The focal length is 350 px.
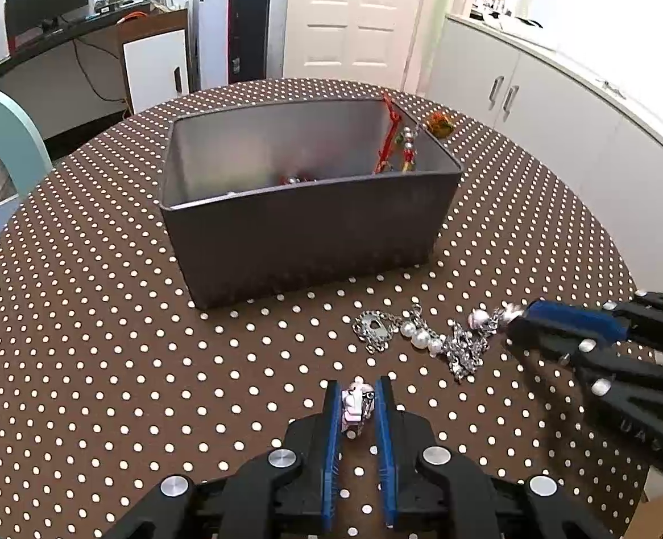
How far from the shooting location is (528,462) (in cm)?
13.2

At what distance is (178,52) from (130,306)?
145.6 centimetres

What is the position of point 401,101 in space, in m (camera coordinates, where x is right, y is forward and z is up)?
(0.083, 0.392, 0.210)

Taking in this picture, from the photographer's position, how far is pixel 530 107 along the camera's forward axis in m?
0.833

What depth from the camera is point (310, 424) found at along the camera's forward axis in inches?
3.65

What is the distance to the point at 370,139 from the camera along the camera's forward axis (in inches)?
9.19

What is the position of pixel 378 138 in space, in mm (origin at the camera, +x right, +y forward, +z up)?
(32, 234, 93)

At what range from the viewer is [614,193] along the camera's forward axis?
0.653 metres

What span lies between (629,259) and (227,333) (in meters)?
0.938

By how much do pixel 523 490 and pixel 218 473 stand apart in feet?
0.390

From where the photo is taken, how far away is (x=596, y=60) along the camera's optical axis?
2.919 feet

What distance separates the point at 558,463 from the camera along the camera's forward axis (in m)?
0.130

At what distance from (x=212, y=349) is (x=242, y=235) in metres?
0.059

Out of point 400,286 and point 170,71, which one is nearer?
point 400,286

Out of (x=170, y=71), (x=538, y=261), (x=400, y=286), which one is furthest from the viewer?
(x=170, y=71)

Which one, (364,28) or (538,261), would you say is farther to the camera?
(364,28)

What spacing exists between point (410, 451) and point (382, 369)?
0.086 metres

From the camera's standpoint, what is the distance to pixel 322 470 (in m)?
0.073

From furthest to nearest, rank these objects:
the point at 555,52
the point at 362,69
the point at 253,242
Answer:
1. the point at 362,69
2. the point at 555,52
3. the point at 253,242

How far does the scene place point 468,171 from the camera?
0.973 ft

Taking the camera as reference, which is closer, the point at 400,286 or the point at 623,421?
the point at 623,421

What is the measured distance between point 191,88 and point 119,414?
1.570 m

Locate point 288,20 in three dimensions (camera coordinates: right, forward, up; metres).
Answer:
(-0.276, 1.632, 1.438)
